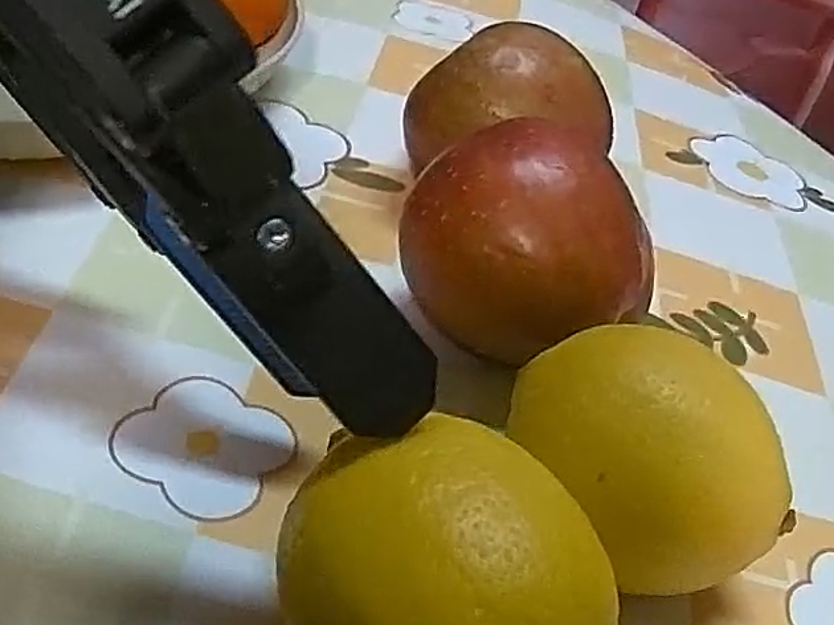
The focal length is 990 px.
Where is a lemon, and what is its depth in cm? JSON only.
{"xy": [442, 585], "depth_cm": 13.5}
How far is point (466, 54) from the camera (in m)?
0.283
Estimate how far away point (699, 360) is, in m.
0.195
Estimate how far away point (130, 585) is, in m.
0.188
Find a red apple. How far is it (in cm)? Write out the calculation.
Pixel: (523, 239)
Opposite edges: (409, 285), (629, 190)
Apparent span = sqrt((629 - 409)**2 + (285 - 190)**2) = 240 px
Real span ~ 5.8 cm
Distance = focal length * real span / apparent span = 990 * 5.8 / 240 = 23.9 cm
